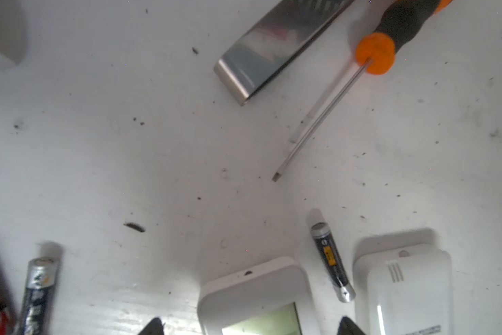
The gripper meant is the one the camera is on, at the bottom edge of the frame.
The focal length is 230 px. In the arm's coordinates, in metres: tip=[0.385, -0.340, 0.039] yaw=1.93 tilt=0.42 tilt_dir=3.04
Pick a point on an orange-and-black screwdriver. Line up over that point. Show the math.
Orange-and-black screwdriver: pixel (404, 17)
Spot straight below the gripper: (241, 311)
Offset right in the picture: about 0.078 m
Offset up in the picture: about 0.127 m
Picture right, in the arm's axes = (cos(yaw), sin(yaw)) = (cos(1.93), sin(1.93)) = (-0.352, 0.936)
Picture up, in the arm's axes = (-sin(yaw), cos(yaw)) = (-0.936, -0.352)
Move = offset right * picture right + offset up * picture up = 0.078 * (-0.352, 0.936) + 0.127 * (-0.936, -0.352) = (-0.146, 0.028) m
New position = tip + move = (0.385, -0.340) + (-0.146, 0.028) = (0.239, -0.312) m
Length of the move = sqrt((-0.146)^2 + 0.028^2) = 0.149 m
Lined up to begin with (within 0.02 m)? 0.149 >= 0.02, so no
